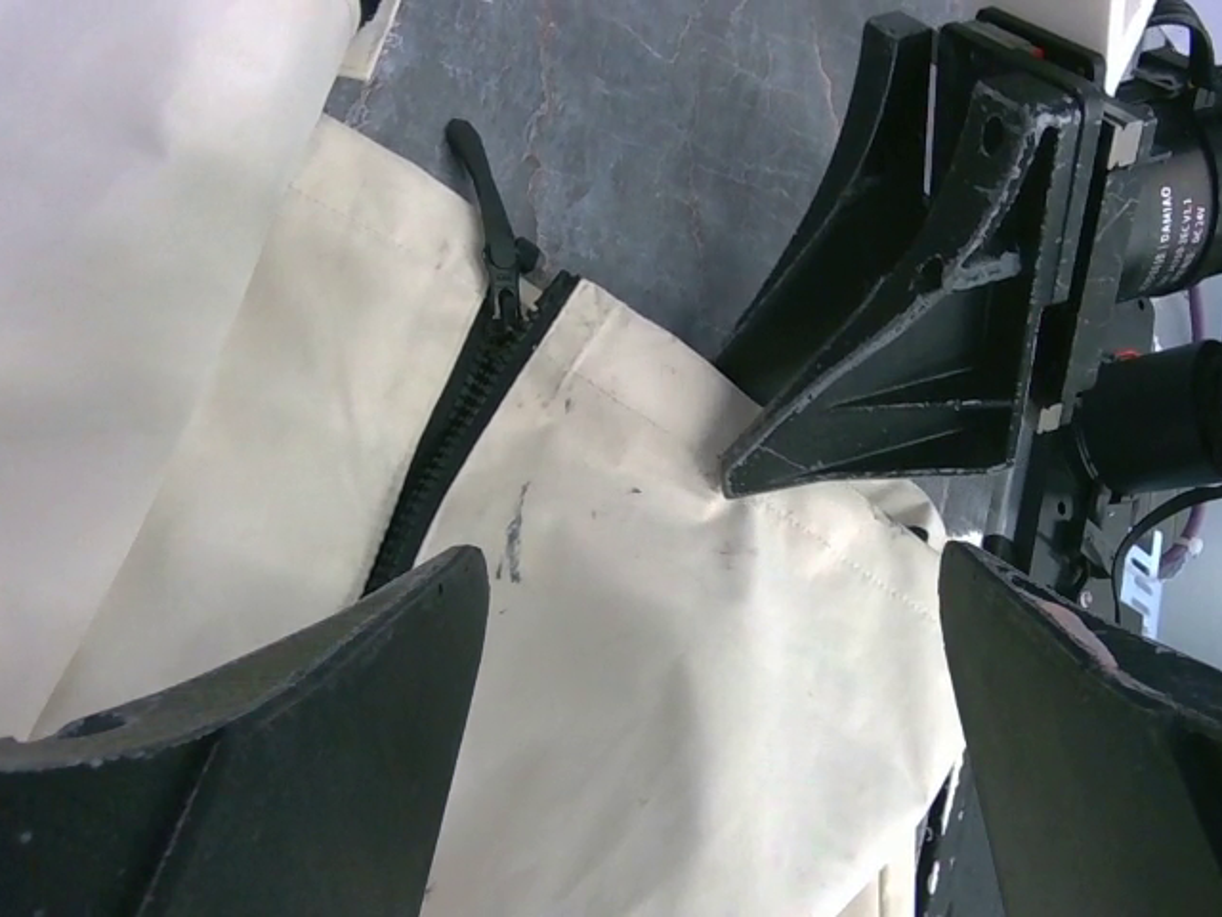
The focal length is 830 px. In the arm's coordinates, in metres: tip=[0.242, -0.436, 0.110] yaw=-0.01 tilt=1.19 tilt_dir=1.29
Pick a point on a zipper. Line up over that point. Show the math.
Zipper: at (508, 329)
Spot straight below the gripper: (558, 590)
Offset right in the image: about -0.011 m
Offset up in the image: about 0.073 m
Image right, in the arm's axes = (cos(yaw), sin(yaw)) = (cos(-0.01), sin(-0.01)) = (1.000, -0.010)
Image up, in the arm's axes = (-sin(yaw), cos(yaw)) = (0.010, 1.000)
Move = offset right * image right + offset up * image up = -0.011 * (1.000, -0.010) + 0.073 * (0.010, 1.000) = (-0.010, 0.073) m
Goal = tip + move = (0.242, -0.436) + (-0.010, 0.073) = (0.232, -0.363) m
Length of the move = sqrt((-0.010)^2 + 0.073^2) = 0.074 m
Lined up before the move (within 0.02 m)? 0.074 >= 0.02, so no
